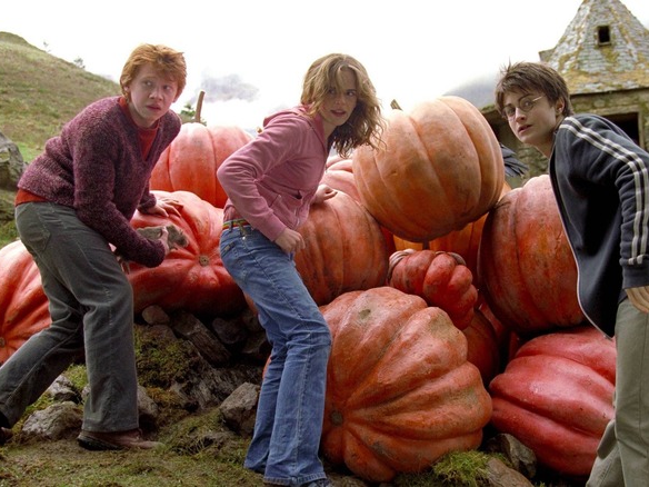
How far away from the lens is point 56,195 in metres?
2.58

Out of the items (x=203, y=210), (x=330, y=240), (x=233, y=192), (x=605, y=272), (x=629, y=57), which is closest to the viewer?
(x=605, y=272)

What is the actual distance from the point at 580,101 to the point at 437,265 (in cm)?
1398

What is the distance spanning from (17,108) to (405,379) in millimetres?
22042

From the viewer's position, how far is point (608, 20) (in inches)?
662

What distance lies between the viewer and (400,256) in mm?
3150

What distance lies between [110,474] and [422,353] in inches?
46.7

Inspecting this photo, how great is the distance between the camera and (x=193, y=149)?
4182 mm

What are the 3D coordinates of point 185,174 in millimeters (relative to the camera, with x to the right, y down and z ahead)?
(-889, -444, 4154)

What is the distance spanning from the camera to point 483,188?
300 centimetres

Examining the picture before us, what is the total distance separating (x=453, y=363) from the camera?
2.54m

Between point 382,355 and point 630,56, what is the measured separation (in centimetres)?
1661

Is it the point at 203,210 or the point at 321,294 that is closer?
the point at 321,294

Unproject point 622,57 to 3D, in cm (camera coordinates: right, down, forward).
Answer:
(776, -485, 1616)

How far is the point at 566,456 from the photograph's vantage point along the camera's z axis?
2.48 m

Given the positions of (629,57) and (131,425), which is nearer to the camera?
(131,425)

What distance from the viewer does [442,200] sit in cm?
295

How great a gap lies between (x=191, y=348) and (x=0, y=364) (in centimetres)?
98

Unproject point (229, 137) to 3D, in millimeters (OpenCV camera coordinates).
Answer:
(-627, -704, 4285)

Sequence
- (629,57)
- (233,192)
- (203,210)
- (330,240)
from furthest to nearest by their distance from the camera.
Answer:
(629,57), (203,210), (330,240), (233,192)

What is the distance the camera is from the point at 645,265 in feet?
5.69

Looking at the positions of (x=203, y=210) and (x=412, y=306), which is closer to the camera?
(x=412, y=306)

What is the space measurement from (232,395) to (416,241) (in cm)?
117
